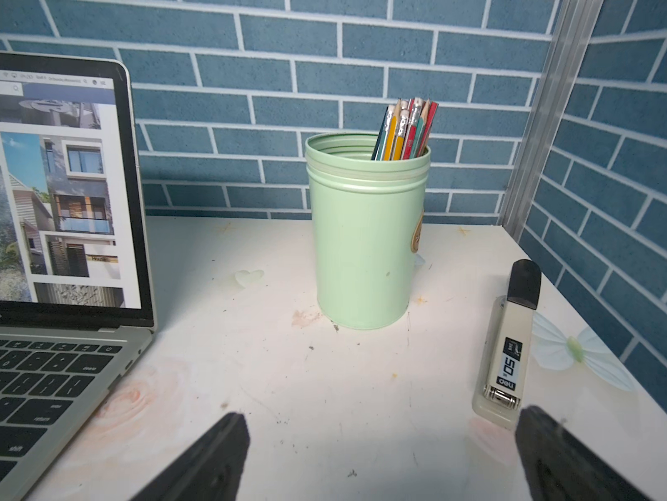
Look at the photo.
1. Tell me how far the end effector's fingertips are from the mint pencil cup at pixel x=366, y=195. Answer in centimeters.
Around 15.8 centimeters to the mint pencil cup at pixel x=366, y=195.
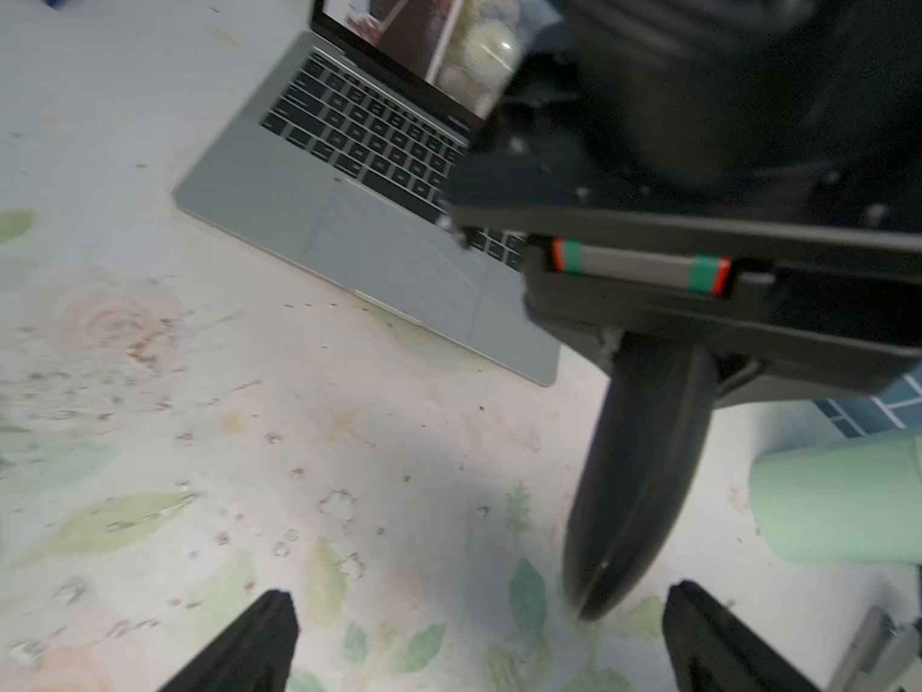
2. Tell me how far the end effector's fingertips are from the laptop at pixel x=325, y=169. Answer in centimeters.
Around 34.2 centimeters to the laptop at pixel x=325, y=169.
